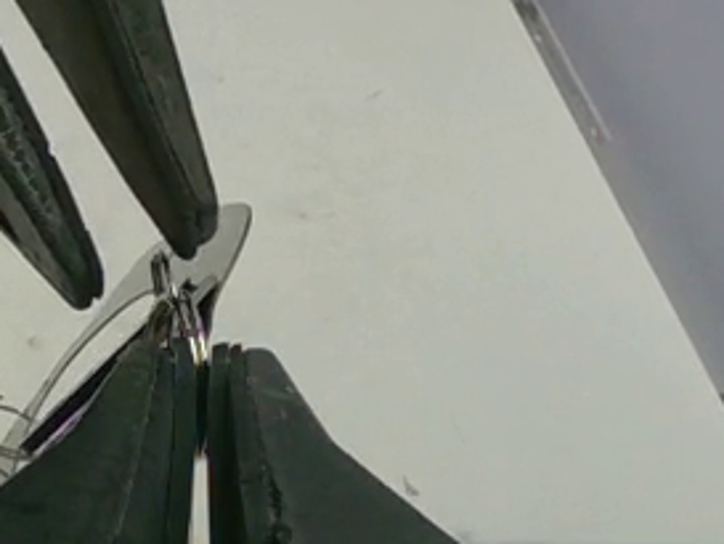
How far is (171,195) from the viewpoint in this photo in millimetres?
154

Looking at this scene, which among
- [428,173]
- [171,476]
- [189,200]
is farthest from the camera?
[428,173]

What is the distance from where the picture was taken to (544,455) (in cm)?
64.4

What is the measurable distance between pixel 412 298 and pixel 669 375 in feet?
0.649

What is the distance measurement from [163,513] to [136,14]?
0.068 meters

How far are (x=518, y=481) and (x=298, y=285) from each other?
15.4 centimetres

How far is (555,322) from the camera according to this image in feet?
2.347

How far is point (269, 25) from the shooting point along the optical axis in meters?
0.716

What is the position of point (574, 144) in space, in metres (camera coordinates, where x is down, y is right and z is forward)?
(-0.091, 0.149, 0.843)

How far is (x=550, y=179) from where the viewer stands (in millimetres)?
801

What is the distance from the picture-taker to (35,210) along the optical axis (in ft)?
0.468

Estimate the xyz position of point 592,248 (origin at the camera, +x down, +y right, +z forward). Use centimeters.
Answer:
(-1.6, 14.9, 78.2)

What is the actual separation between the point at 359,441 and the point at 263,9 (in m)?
0.298

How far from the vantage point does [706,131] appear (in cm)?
82.8

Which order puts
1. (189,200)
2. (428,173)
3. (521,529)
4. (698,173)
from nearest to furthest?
(189,200) → (521,529) → (428,173) → (698,173)

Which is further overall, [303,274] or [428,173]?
[428,173]

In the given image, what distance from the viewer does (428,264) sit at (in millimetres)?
679

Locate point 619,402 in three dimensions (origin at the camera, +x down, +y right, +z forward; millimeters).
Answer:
(77, 150, 710)

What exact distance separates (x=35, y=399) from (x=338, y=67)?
338mm

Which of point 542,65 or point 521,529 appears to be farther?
point 542,65

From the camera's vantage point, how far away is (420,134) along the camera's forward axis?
0.744 meters

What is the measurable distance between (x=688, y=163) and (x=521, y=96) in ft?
0.410

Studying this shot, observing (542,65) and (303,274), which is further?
(542,65)
